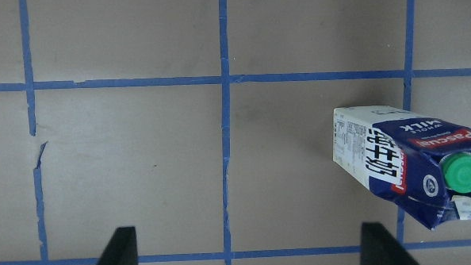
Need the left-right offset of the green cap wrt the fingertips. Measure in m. 0.179 to the right
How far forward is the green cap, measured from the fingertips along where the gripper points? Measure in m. 0.136
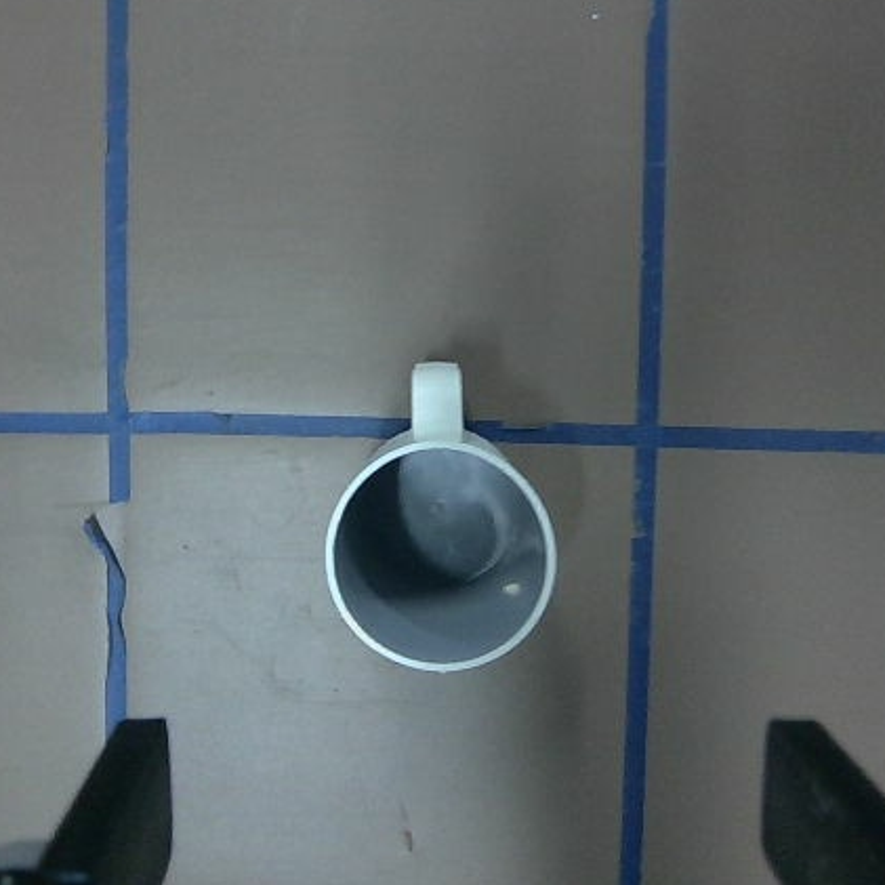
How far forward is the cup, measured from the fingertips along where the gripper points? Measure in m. 0.282
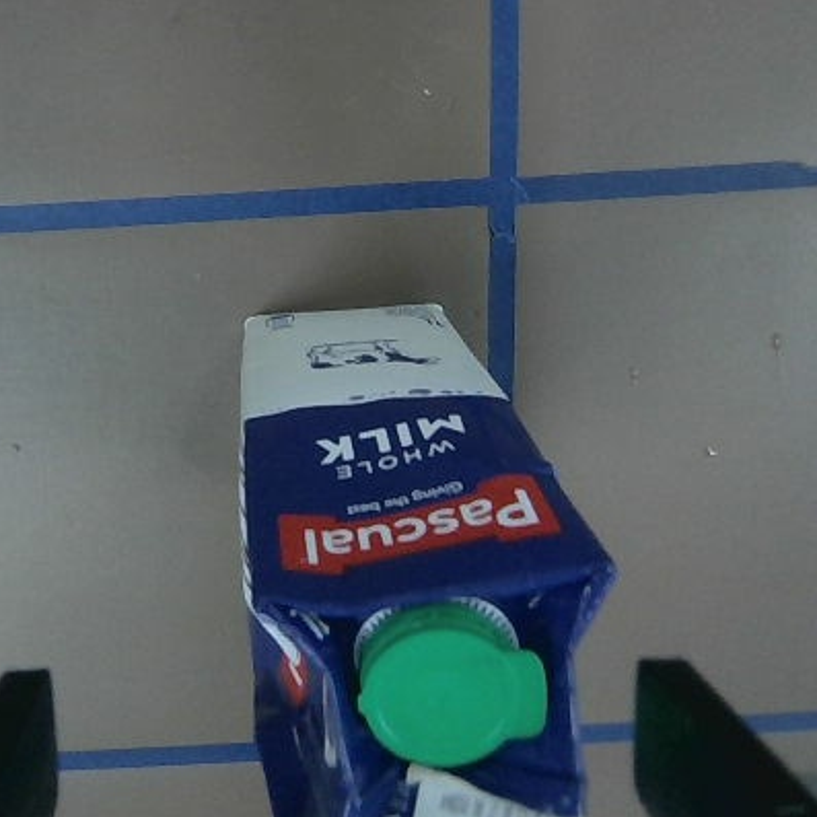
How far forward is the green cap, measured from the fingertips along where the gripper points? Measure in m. 0.022
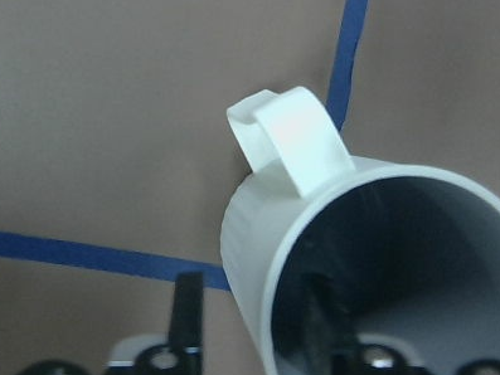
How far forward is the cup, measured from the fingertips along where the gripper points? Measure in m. 0.049
